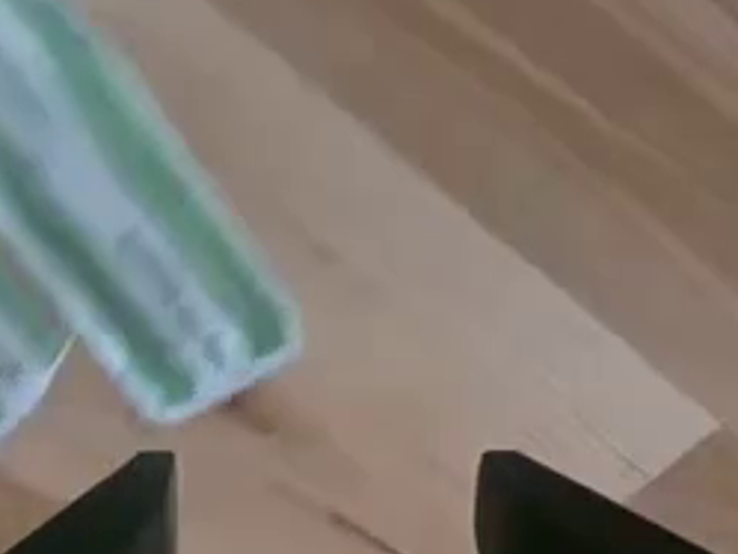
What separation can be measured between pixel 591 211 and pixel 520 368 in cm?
2.8

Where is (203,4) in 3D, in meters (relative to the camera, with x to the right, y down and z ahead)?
(-0.025, -0.040, 0.141)

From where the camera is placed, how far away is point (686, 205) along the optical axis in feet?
0.497

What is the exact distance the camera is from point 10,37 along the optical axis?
142mm

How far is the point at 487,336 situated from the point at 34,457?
0.085 meters

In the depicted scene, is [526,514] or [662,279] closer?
[526,514]

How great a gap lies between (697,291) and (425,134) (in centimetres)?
5.0

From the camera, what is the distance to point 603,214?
15.2 centimetres

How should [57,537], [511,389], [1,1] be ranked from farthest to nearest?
[511,389]
[1,1]
[57,537]

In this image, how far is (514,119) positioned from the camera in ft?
0.481

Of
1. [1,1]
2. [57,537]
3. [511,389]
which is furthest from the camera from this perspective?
[511,389]

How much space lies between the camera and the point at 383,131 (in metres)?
0.148

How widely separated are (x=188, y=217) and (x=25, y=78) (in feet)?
0.109

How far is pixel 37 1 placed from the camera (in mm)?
140

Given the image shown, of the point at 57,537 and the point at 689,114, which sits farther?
the point at 689,114

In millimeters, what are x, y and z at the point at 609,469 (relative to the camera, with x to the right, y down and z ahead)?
(40, 33, 169)

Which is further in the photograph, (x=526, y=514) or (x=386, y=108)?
(x=386, y=108)

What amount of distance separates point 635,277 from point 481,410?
3.3cm

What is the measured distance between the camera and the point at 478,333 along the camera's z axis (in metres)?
0.160

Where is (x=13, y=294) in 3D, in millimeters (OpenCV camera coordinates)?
(-61, 3, 158)

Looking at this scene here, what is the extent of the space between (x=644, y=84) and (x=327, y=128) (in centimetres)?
4.6

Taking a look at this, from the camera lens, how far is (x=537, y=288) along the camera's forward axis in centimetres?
15.7

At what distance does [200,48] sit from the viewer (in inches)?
5.63
